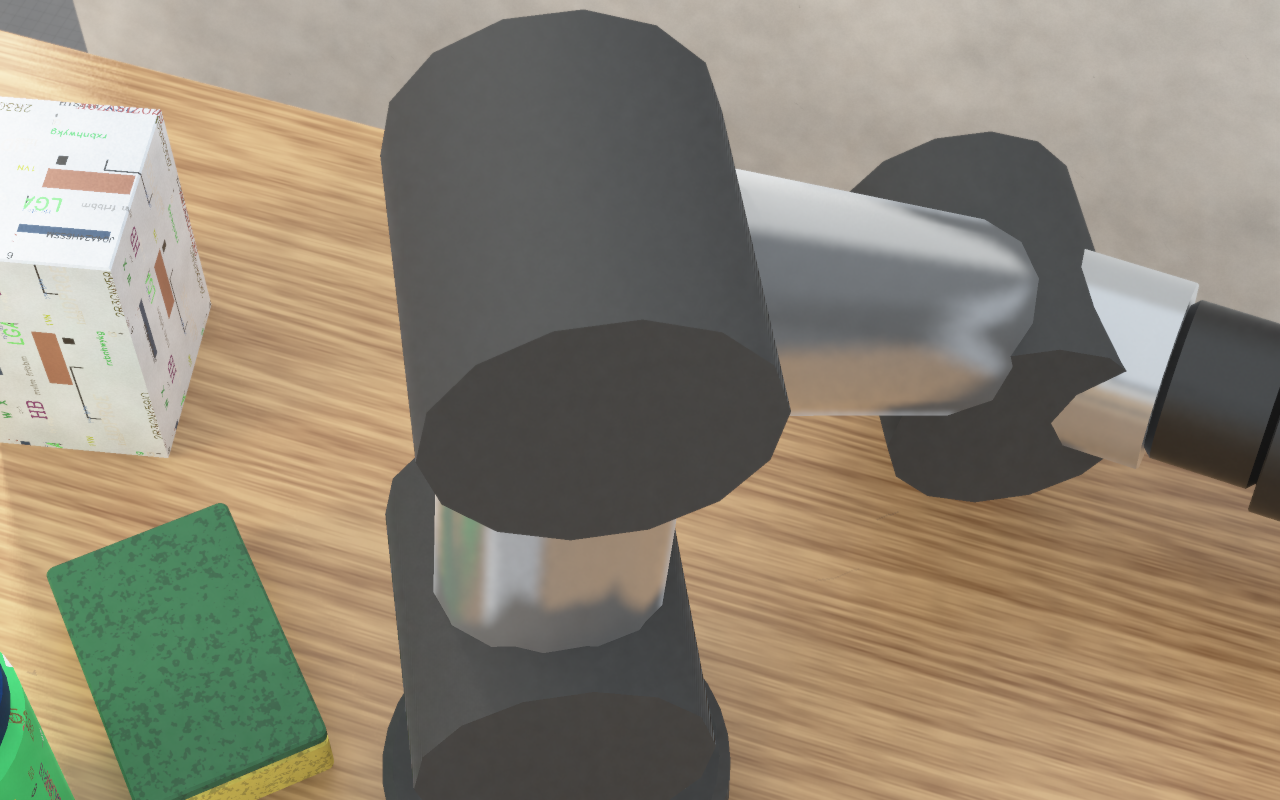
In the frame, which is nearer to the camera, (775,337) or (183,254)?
(775,337)

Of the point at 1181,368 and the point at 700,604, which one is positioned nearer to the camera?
the point at 1181,368

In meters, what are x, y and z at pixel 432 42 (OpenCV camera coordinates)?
(-0.118, -0.204, 1.345)

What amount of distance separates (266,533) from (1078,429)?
31.4cm

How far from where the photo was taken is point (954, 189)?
84.7 centimetres

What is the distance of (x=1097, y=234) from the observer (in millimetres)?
1286

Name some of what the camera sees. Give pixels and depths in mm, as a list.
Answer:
- sponge (190, 664): 853 mm

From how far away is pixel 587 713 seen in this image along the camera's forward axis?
0.696 meters

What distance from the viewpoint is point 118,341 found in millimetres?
876

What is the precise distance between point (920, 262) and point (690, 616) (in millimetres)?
133

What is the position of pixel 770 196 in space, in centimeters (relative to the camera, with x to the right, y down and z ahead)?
(3.6, -5.6, 65.1)

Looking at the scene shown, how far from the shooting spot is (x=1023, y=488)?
0.875 meters

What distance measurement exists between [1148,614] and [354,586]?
0.302 m

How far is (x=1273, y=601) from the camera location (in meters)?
0.896

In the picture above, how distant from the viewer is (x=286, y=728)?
83.8 cm

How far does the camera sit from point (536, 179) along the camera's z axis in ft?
1.867

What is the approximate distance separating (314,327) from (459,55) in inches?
15.33

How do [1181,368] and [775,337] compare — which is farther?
[1181,368]
